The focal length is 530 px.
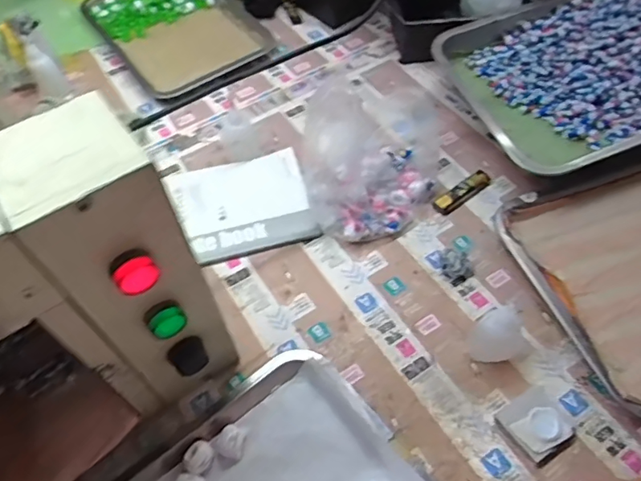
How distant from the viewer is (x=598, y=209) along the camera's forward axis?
583 mm

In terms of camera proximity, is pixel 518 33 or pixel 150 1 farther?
pixel 150 1

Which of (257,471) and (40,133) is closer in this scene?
(40,133)

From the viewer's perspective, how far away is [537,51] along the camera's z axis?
65.4 cm

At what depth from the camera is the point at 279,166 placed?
2.144 ft

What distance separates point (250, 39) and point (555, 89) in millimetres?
436

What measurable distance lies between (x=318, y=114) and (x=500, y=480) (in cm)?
39.6

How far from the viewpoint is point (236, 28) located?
0.81 metres

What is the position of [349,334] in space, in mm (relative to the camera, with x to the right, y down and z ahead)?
(29, 94, 528)

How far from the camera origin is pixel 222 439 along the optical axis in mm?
461

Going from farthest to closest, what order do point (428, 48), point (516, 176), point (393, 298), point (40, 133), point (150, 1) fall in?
point (150, 1) → point (428, 48) → point (516, 176) → point (393, 298) → point (40, 133)

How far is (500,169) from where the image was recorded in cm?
61.9

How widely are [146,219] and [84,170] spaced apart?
0.05m

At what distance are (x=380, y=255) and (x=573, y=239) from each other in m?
0.21

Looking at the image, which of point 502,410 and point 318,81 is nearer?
point 502,410

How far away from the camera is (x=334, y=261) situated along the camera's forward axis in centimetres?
58.1

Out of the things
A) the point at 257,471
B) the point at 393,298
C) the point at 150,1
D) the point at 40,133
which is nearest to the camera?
the point at 40,133

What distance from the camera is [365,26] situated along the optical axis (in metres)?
0.78

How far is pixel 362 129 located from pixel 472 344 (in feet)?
0.89

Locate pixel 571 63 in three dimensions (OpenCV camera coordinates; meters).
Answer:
(0.305, -0.214, 0.639)

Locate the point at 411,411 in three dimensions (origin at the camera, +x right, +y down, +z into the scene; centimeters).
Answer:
(8.3, 15.6, 48.0)

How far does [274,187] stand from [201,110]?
17.7 cm

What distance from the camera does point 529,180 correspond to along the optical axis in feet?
1.97
